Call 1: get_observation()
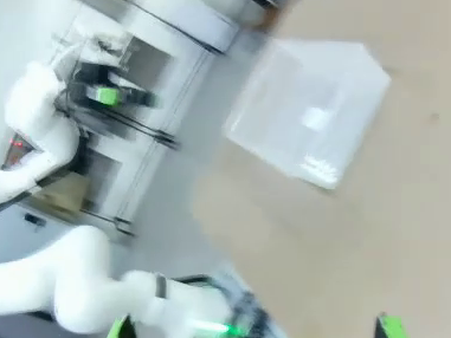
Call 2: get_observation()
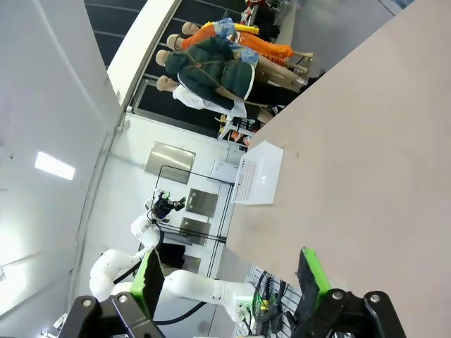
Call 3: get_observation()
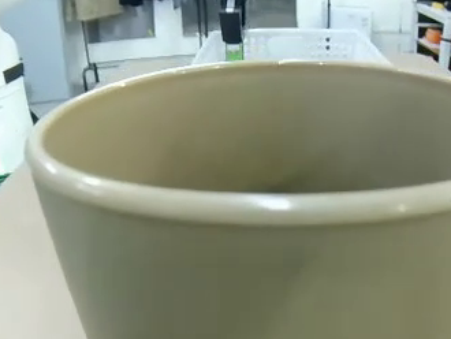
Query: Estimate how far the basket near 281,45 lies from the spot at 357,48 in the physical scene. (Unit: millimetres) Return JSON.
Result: {"answer_mm": 107}
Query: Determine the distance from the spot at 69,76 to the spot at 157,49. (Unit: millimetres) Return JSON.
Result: {"answer_mm": 738}
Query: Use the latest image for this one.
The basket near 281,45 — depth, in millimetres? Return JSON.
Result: {"answer_mm": 680}
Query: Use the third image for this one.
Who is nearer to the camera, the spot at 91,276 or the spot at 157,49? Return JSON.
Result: {"answer": "spot at 91,276"}
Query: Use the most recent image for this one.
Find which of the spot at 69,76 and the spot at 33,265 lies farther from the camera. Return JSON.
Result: {"answer": "spot at 69,76"}
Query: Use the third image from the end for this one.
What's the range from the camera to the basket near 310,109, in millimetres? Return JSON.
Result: {"answer_mm": 728}
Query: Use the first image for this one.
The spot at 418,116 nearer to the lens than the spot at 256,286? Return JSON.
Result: {"answer": true}
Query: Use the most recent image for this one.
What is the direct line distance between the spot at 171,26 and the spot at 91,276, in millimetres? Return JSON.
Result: {"answer_mm": 3969}
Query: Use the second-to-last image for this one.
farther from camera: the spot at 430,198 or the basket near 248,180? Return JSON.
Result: {"answer": "basket near 248,180"}
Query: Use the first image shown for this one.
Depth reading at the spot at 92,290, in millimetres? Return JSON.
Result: {"answer_mm": 765}
